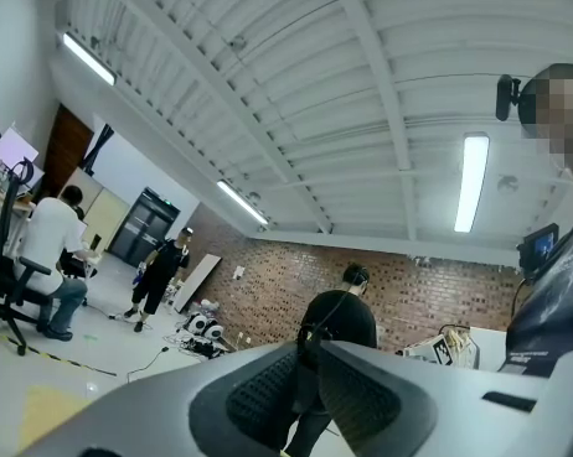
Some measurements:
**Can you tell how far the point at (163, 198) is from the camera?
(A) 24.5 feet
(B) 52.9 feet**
(A)

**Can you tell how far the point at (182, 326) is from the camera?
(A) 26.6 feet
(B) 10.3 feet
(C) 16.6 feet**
(B)

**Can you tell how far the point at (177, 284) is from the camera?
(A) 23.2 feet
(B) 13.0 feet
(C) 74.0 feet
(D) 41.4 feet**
(B)

